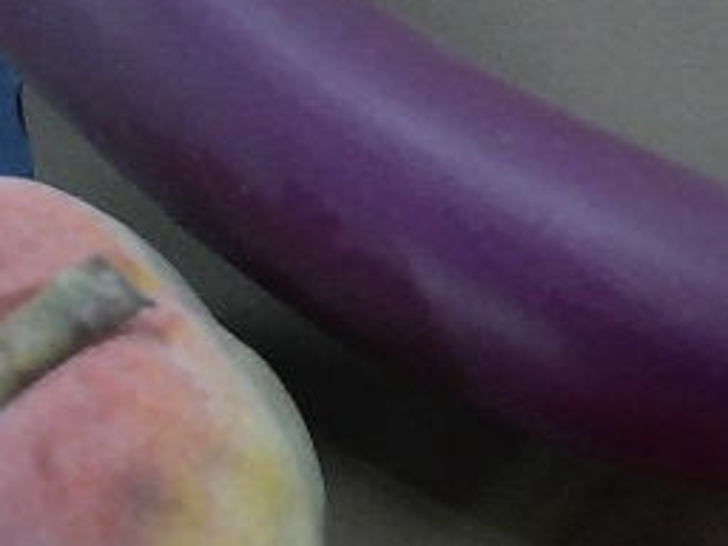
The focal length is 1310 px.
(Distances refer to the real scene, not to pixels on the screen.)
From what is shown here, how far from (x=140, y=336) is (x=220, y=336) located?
0.060ft

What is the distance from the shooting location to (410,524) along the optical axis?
0.19 meters

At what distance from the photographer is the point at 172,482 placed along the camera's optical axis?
0.459 feet

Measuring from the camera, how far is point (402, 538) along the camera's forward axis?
194 millimetres

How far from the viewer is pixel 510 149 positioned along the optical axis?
0.16m

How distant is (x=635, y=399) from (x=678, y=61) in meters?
0.06

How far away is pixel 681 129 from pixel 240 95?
2.58 inches

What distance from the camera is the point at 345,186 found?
16.5cm

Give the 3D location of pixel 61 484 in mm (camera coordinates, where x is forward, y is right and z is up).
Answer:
(138, -32, -22)

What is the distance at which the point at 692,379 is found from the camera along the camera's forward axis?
6.07 inches

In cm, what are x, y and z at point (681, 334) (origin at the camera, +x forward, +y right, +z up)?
(15.4, 3.8, -0.7)

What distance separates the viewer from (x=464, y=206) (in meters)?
0.16

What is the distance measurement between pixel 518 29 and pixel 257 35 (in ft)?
0.15

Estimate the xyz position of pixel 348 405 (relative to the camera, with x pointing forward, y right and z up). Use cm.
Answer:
(19.9, -0.2, -2.0)

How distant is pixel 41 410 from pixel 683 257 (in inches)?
3.01

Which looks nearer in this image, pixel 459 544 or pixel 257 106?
pixel 257 106

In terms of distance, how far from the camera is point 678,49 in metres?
0.19

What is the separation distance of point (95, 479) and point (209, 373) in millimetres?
20

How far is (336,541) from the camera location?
19.7 cm
